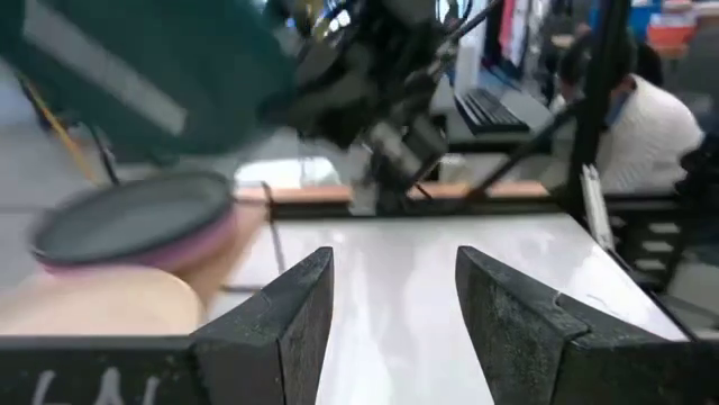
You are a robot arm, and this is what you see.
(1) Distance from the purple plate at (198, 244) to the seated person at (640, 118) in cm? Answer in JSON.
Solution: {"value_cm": 81.6}
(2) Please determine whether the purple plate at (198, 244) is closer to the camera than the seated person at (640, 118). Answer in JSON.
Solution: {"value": true}
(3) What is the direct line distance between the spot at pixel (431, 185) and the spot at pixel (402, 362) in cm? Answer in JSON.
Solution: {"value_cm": 49.2}
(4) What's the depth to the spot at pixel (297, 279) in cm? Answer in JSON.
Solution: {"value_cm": 8.2}
